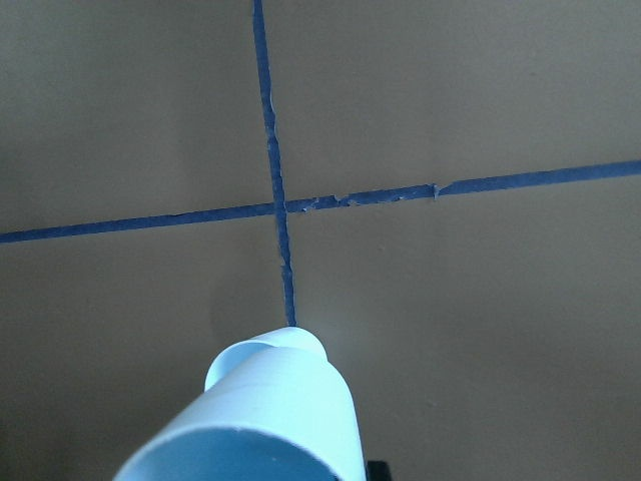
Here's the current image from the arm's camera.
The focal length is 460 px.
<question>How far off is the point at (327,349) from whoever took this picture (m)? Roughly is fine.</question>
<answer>About 0.38 metres.</answer>
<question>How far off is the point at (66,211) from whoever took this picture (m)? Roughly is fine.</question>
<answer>About 0.43 metres.</answer>
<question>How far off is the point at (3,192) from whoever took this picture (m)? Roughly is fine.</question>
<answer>About 0.45 metres.</answer>
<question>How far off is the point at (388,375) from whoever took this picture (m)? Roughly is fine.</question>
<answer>About 0.37 metres.</answer>
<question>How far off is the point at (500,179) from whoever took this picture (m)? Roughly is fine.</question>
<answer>About 0.34 metres.</answer>
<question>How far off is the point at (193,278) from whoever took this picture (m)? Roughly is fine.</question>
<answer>About 0.40 metres.</answer>
